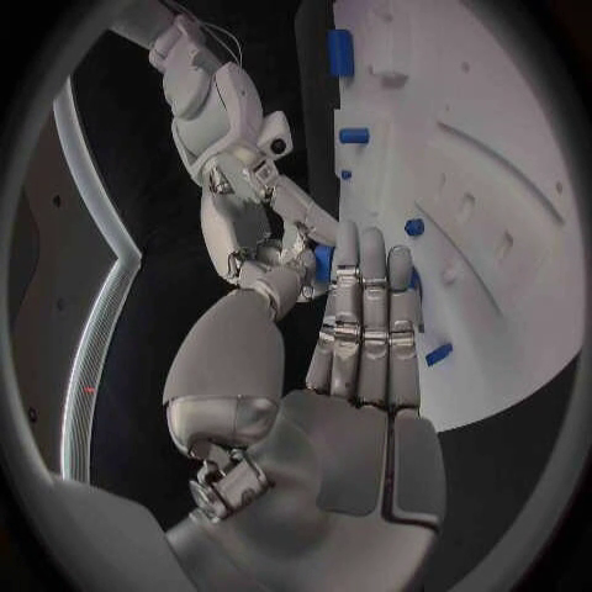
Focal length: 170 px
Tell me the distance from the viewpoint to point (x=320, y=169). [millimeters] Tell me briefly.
Close to 449 mm.

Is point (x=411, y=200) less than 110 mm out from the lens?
No.

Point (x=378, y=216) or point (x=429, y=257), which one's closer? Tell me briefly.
Closer: point (x=429, y=257)

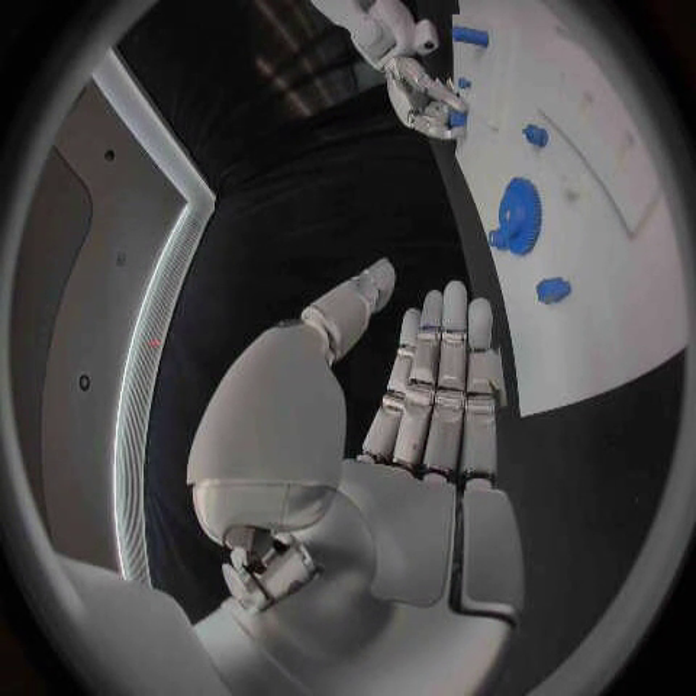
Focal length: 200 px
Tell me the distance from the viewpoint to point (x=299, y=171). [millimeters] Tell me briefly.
Close to 1098 mm.

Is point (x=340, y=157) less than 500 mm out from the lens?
No.

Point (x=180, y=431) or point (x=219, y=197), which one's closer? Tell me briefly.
Closer: point (x=180, y=431)

